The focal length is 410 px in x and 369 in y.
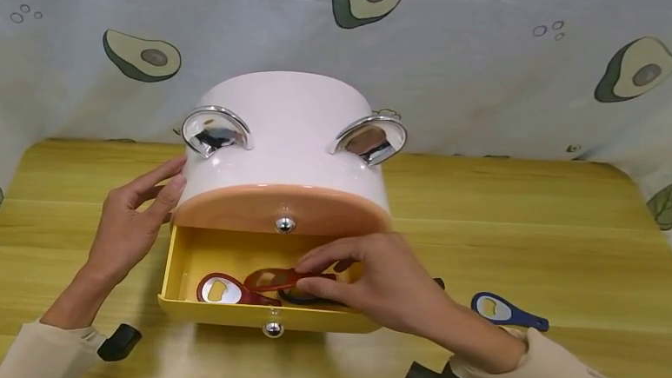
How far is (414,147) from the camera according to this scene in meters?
0.717

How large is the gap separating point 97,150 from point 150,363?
0.393m

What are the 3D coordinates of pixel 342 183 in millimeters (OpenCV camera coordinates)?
(5, -5, 394)

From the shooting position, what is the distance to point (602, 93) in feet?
2.106

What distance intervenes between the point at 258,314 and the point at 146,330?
192 millimetres

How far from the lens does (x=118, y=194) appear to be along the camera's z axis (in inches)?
14.09

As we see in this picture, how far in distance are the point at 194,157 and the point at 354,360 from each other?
34.6 cm

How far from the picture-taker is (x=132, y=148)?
63.2cm

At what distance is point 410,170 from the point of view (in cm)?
72.2

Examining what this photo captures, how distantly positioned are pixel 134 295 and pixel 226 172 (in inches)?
10.48

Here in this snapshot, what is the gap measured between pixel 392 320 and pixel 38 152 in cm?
61.6

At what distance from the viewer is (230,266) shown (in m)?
0.450

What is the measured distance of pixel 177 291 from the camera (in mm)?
415

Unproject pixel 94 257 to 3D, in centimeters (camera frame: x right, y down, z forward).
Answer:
(-21.8, 6.8, 32.9)

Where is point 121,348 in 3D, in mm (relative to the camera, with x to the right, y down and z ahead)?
(-206, 173, 347)

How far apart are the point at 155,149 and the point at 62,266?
0.264m

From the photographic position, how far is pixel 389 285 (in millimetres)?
334

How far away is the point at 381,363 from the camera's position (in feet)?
1.722

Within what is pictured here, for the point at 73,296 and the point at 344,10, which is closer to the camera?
the point at 73,296
